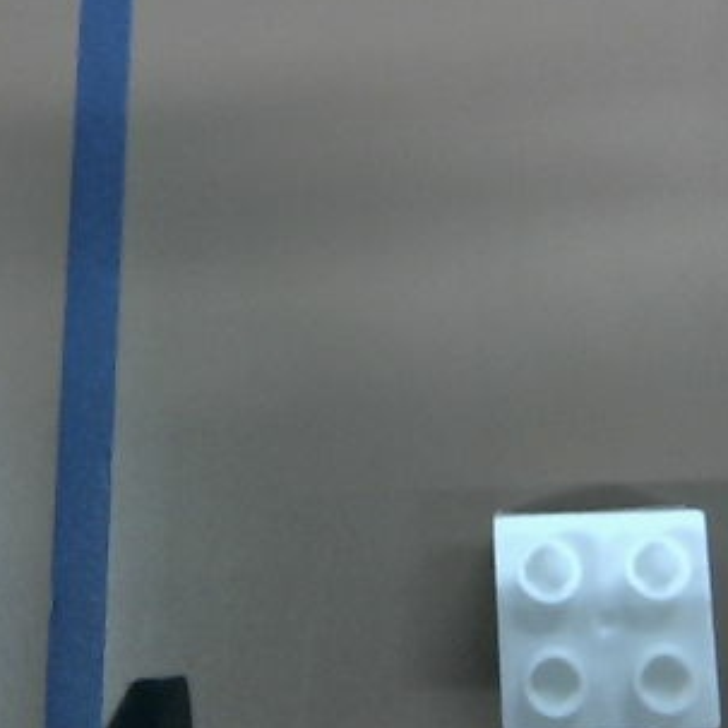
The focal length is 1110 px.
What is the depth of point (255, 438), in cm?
19.4
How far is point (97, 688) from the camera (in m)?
0.188
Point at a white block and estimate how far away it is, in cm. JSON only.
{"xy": [606, 623], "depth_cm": 16.6}
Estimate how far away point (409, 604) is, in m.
0.187
